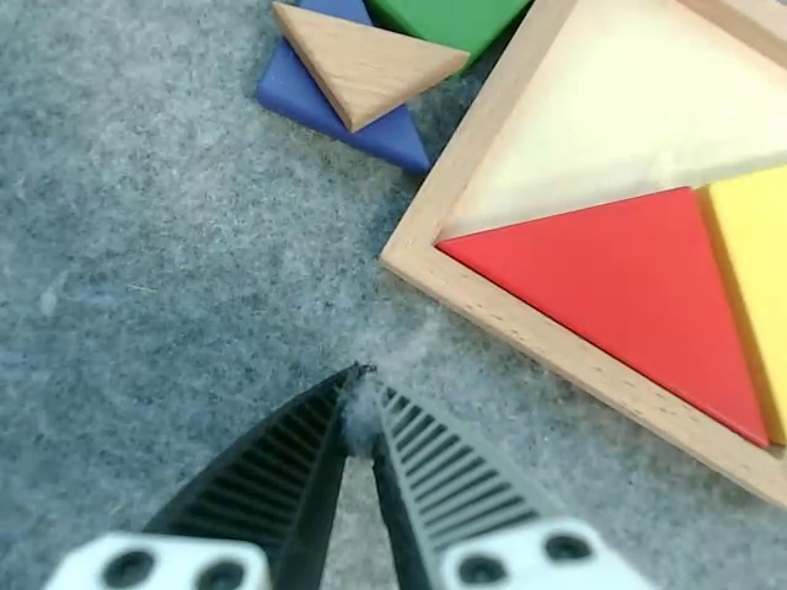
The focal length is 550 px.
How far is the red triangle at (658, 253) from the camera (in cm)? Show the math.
Physical size ≈ 4.8 cm
Edges: (600, 348), (695, 194)
Size in the image = √((695 − 600)² + (348 − 194)²) = 181 px
Distance = focal length × physical size ÷ size in the image = 550 × 4.8 ÷ 181 = 14.6 cm
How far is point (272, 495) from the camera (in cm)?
8.9
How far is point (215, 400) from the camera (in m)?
0.135
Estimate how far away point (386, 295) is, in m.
0.142
